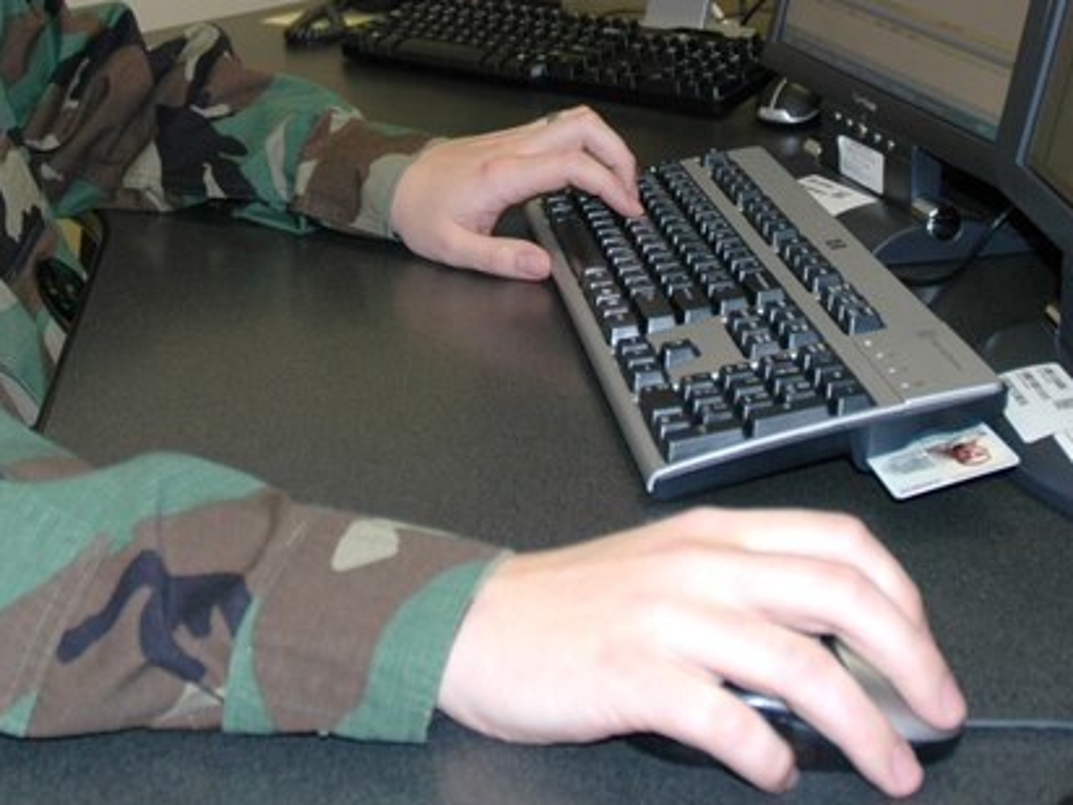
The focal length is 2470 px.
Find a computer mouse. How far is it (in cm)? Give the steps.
Pixel: (813, 738)
Endpoints: (636, 741), (957, 728)
Span in the image = √((957 - 636)² + (741 - 728)²) = 321 px
True span ≈ 12.9 cm
Distance = focal length × true span / span in the image = 2470 × 12.9 / 321 = 99.3 cm
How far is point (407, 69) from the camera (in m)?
1.992
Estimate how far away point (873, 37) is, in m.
1.522
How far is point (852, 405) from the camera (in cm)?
116.1
